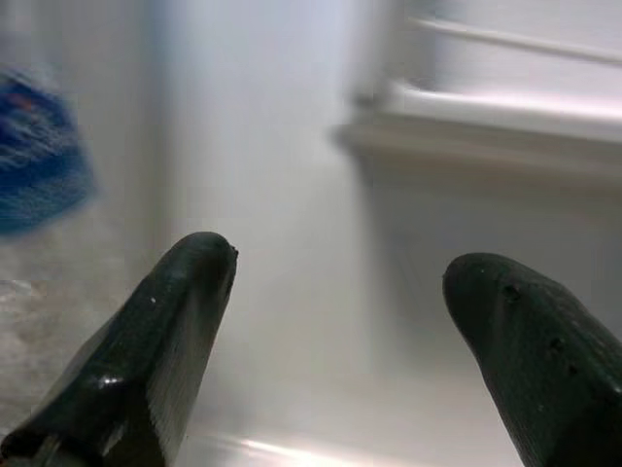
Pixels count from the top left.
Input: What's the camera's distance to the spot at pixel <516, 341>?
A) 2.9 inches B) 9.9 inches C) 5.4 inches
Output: A)
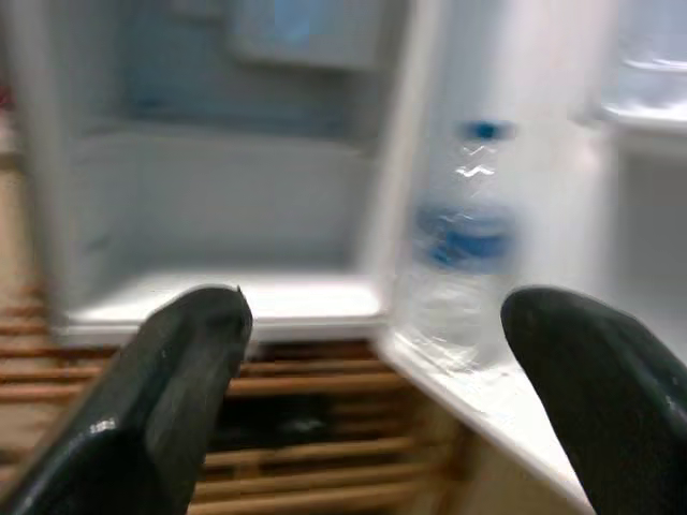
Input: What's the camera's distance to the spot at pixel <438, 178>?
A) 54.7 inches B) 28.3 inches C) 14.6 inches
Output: C)
